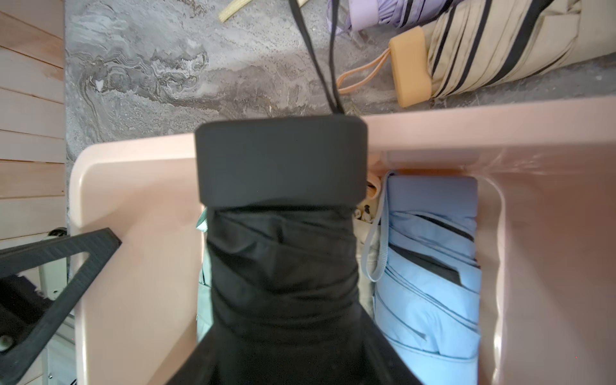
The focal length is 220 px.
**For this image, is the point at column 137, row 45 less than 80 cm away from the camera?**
yes

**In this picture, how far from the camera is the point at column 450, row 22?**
15.7 cm

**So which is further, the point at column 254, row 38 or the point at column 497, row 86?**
the point at column 254, row 38

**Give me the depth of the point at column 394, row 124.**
9.3 cm

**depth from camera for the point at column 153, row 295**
18.2 cm

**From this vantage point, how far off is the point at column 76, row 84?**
38.4 cm

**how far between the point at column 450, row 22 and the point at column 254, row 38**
19.7 cm

